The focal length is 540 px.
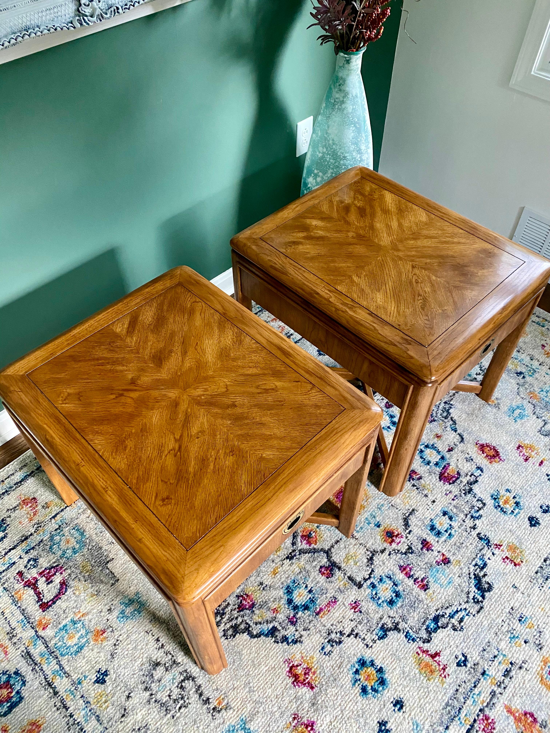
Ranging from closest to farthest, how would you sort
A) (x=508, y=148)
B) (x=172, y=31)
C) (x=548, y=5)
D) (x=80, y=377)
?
(x=80, y=377), (x=172, y=31), (x=548, y=5), (x=508, y=148)

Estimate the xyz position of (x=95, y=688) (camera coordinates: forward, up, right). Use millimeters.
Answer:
(1127, -668, -371)

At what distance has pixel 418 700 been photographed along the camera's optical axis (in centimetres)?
111

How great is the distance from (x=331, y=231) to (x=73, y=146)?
0.63m

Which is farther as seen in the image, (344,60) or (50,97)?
(344,60)

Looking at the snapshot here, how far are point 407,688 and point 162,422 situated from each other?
75cm

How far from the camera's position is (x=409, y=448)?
1.23m

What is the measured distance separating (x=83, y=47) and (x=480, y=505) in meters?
1.41

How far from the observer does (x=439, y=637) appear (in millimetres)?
1188

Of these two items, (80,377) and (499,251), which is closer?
(80,377)

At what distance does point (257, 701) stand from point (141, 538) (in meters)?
0.51

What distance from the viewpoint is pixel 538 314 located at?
1.87 metres

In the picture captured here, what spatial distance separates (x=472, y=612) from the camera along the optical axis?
1.22 meters

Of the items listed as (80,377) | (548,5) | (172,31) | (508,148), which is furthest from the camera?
(508,148)

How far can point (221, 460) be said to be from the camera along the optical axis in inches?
37.6

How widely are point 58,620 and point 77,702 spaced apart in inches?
7.0

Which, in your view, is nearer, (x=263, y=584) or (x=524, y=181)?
(x=263, y=584)

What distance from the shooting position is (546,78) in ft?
5.29

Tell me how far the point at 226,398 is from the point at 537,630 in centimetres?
86

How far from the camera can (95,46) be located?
1.16 metres

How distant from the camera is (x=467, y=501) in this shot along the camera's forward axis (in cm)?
141

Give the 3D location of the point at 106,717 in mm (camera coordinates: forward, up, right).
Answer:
(1093, -705, -339)

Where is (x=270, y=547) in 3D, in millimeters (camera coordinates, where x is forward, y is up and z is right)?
(954, -317, -8)
